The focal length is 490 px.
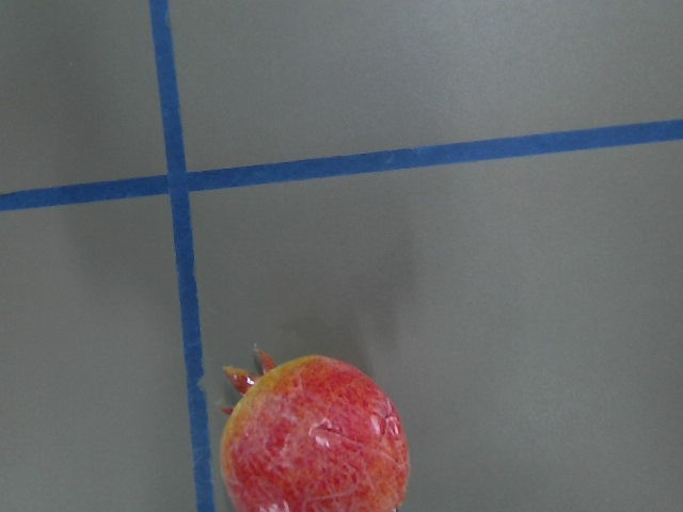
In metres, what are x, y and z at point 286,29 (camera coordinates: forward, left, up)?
(0.250, 0.028, 0.114)

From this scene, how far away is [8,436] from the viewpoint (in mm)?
263

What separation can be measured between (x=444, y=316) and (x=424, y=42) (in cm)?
13.8

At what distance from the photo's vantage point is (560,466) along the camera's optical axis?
246 mm

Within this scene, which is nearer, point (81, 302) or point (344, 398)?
point (344, 398)

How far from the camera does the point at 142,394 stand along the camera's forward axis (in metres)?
0.258

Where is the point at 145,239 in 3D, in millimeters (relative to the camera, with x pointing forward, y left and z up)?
(256, 102, 8)

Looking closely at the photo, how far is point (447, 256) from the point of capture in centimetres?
24.7

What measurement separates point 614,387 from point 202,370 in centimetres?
20.8

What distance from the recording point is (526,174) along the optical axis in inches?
9.63

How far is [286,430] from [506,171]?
16.1cm

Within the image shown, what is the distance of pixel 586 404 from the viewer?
0.245 m

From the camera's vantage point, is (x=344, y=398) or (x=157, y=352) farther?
(x=157, y=352)

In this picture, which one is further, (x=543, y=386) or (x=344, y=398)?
(x=543, y=386)

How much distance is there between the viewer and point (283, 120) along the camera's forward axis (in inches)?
9.87

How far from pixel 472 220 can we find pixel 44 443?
9.98 inches

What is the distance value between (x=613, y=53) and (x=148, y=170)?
240mm

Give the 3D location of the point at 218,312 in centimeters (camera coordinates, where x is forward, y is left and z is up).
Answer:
(25.4, 6.4, -3.0)

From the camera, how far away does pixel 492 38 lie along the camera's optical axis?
24.5cm

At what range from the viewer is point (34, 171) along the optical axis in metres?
0.259

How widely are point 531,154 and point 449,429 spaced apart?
0.144 m
